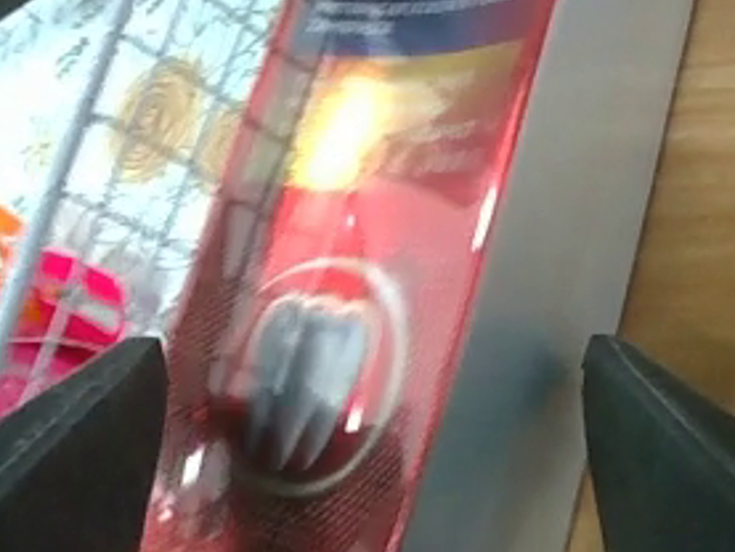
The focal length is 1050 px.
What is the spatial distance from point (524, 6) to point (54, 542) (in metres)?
0.094

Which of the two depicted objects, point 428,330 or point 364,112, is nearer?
point 428,330

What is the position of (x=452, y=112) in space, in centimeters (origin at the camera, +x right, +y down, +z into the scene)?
(1.2, -2.3, 14.8)

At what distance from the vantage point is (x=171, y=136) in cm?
28.5

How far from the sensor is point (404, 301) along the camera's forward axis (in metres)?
0.141

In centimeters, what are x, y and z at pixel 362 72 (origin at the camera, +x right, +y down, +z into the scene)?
(-0.1, -3.2, 16.1)

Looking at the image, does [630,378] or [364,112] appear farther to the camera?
[364,112]

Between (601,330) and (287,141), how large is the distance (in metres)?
0.057

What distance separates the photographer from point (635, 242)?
16.5cm

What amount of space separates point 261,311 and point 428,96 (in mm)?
40

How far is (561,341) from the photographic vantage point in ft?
0.493

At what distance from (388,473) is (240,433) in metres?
0.026

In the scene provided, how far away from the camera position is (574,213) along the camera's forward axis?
0.150m

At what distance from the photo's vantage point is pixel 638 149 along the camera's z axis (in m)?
0.162

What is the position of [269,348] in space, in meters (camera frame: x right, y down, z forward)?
(-0.014, 0.010, 0.152)

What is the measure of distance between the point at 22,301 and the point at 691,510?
0.095 m

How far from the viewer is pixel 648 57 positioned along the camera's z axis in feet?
0.534

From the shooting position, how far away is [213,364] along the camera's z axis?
157 mm

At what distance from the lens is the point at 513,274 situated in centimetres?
14.1
